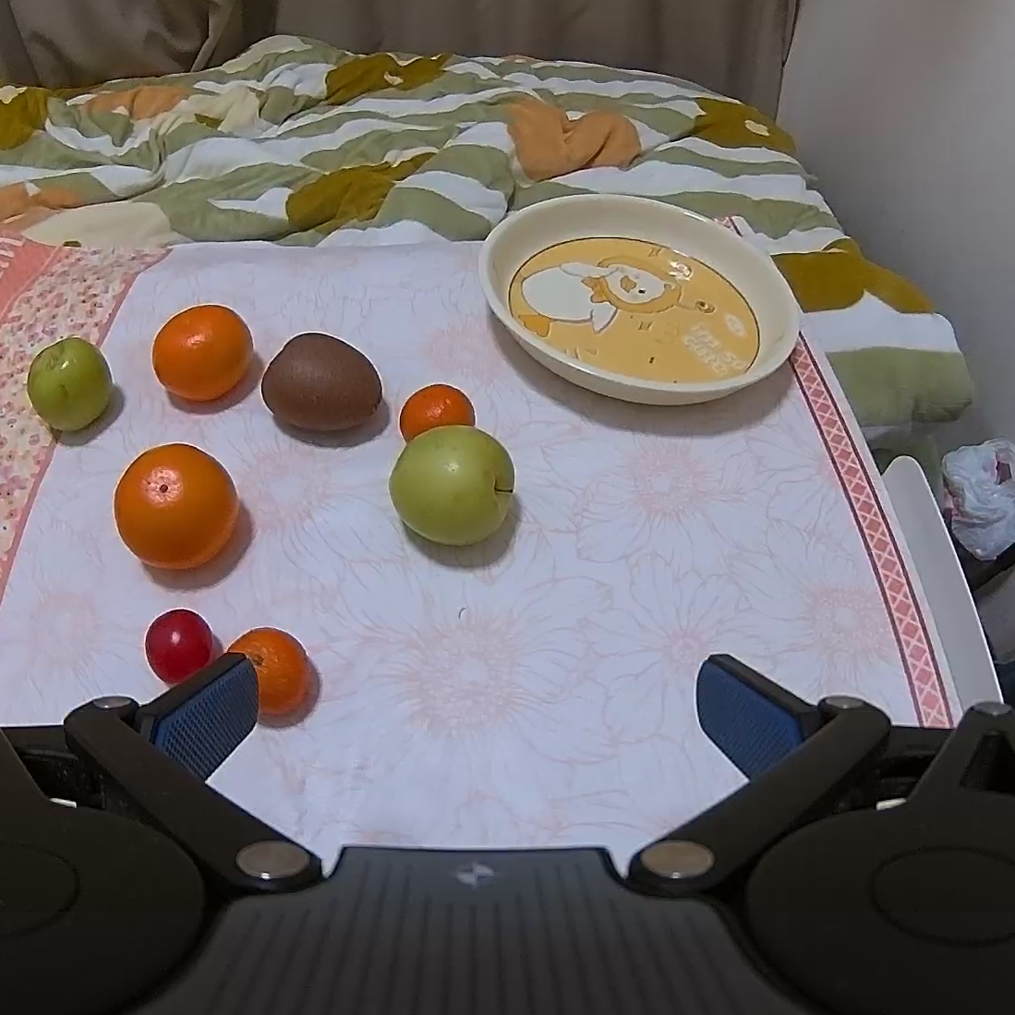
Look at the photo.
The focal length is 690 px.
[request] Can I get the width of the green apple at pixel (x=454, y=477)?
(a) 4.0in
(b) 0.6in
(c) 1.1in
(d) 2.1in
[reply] d
